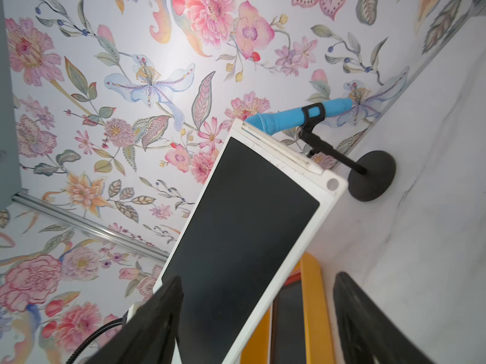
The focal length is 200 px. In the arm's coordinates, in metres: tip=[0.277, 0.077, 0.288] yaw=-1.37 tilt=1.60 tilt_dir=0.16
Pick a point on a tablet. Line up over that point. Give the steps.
Tablet: at (244, 226)
Going straight down, the gripper lands: right of the image
Error right in the image ≈ -0.029 m
Error up in the image ≈ 0.080 m
Image right, in the arm's axes = (cos(yaw), sin(yaw)) = (cos(-1.37), sin(-1.37)) = (0.199, -0.980)
Image up, in the arm's axes = (-sin(yaw), cos(yaw)) = (0.980, 0.199)
Move = error right * image right + error up * image up = -0.029 * (0.199, -0.980) + 0.080 * (0.980, 0.199) = (0.073, 0.044) m
Target = tip + move = (0.277, 0.077) + (0.073, 0.044) = (0.350, 0.121) m
Length of the move = sqrt(0.073^2 + 0.044^2) = 0.085 m
Lined up to begin with (within 0.02 m)? 0.085 >= 0.02, so no
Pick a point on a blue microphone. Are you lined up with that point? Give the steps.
Blue microphone: at (301, 114)
Going straight down, the gripper lands: right of the image
Error right in the image ≈ 0.065 m, after correcting for the viewing angle (in raw pixels, the point is left of the landing spot)
Error up in the image ≈ 0.343 m
Image right, in the arm's axes = (cos(yaw), sin(yaw)) = (cos(-1.37), sin(-1.37)) = (0.199, -0.980)
Image up, in the arm's axes = (-sin(yaw), cos(yaw)) = (0.980, 0.199)
Move = error right * image right + error up * image up = 0.065 * (0.199, -0.980) + 0.343 * (0.980, 0.199) = (0.349, 0.005) m
Target = tip + move = (0.277, 0.077) + (0.349, 0.005) = (0.626, 0.082) m
Length of the move = sqrt(0.349^2 + 0.005^2) = 0.349 m
Lined up (within 0.02 m)? 0.349 >= 0.02, so no
